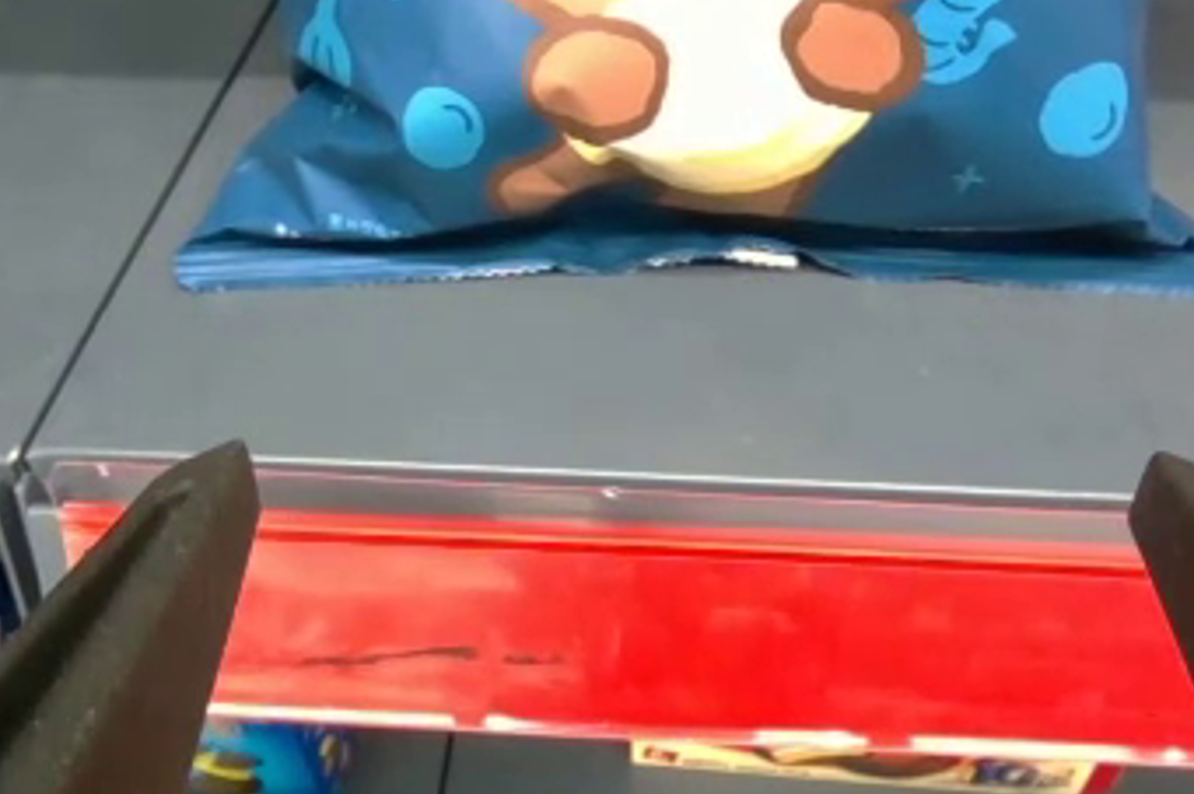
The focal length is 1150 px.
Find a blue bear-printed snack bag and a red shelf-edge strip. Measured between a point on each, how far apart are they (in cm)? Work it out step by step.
Blue bear-printed snack bag: at (632, 78), depth ≈ 20.0 cm
Red shelf-edge strip: at (537, 627), depth ≈ 20.4 cm
Offset across the image ≈ 9.8 cm
Depth offset = 20.4 − 20.0 = 0.4 cm
Total distance = √(offset across the image² + depth offset²) = √(9.8² + 0.4²) = 9.8 cm
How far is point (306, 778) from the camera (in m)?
0.528
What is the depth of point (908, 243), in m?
0.237
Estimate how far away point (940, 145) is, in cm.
21.0
